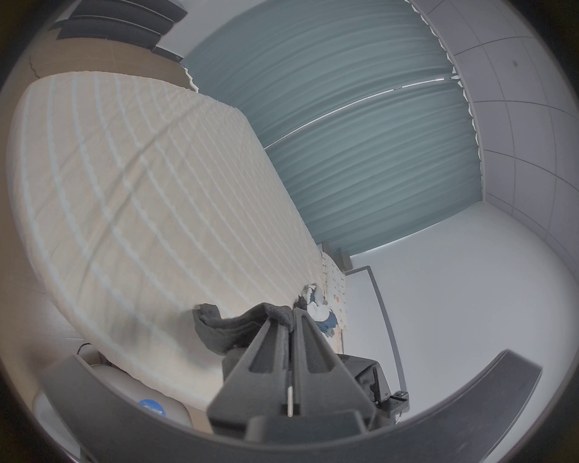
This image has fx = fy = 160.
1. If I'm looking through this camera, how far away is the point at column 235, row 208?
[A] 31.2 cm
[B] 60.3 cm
[B]
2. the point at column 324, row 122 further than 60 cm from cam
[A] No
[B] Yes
[B]
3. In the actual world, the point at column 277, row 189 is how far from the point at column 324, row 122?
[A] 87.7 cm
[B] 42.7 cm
[A]
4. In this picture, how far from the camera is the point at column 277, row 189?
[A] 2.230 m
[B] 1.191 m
[B]
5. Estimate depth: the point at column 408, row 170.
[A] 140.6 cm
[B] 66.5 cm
[A]
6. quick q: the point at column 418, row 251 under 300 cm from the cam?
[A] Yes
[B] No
[A]
